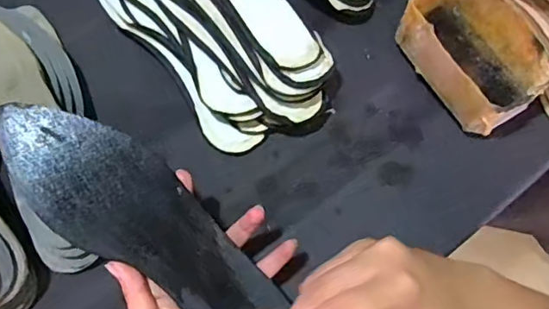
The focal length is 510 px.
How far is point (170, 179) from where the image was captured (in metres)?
0.355

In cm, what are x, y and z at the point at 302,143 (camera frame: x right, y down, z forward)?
(2.5, -0.9, 45.3)

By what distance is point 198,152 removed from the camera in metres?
0.448

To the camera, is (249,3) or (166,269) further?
(249,3)

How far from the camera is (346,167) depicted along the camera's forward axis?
0.447 meters

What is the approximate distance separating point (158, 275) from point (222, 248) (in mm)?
48

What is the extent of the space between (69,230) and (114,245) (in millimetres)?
30

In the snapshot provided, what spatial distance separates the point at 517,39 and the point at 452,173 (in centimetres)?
12.3

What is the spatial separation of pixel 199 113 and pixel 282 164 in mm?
87

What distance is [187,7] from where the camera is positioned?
43.8cm

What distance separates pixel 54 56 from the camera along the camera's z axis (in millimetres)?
459

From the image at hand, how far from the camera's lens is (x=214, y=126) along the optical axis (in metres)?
0.454

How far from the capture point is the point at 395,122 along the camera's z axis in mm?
455

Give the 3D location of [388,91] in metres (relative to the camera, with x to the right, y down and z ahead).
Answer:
(0.103, -0.057, 0.467)

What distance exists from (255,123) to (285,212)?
81mm

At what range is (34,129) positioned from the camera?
1.096ft

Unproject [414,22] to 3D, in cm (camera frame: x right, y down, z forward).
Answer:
(11.6, -10.9, 42.7)

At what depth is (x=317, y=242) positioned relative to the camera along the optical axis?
1.394ft

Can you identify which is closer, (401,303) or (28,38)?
(401,303)

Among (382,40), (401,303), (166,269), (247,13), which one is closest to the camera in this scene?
(401,303)

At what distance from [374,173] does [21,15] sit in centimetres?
34.2

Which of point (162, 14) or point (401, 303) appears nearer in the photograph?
point (401, 303)

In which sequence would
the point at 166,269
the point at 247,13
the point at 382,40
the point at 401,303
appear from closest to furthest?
1. the point at 401,303
2. the point at 166,269
3. the point at 247,13
4. the point at 382,40
